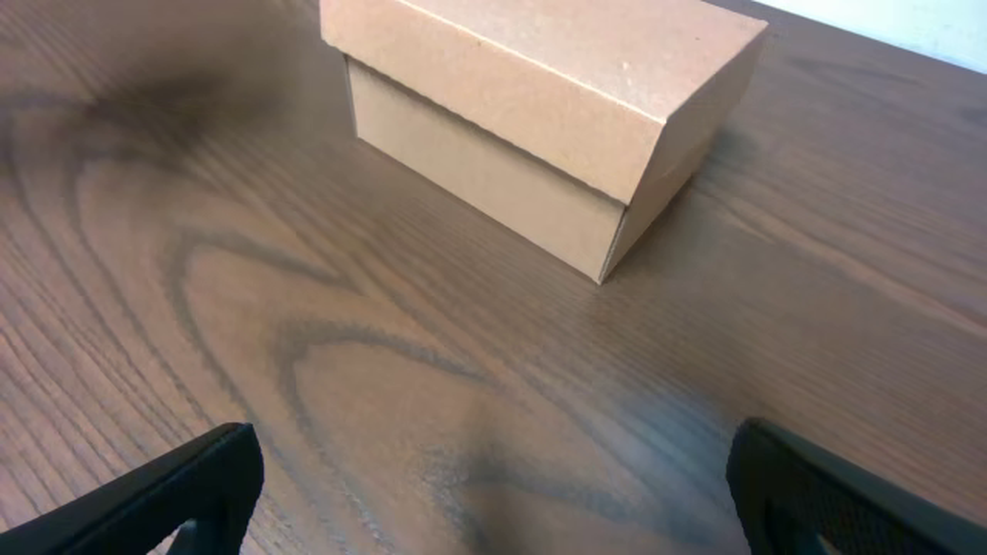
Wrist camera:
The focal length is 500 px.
fingertips—the box located at (549, 102) distance (cm)? approximately 16.2 cm
